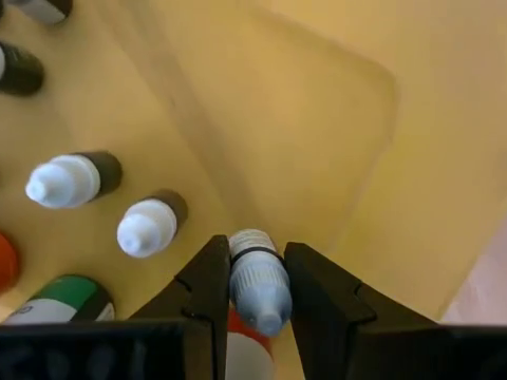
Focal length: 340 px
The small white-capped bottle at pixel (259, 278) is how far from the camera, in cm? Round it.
About 9 centimetres.
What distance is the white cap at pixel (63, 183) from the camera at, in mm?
Roughly 104 millimetres from the viewpoint.
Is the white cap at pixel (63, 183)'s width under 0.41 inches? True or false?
false
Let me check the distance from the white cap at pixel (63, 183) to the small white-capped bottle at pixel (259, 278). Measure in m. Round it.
About 0.07 metres.
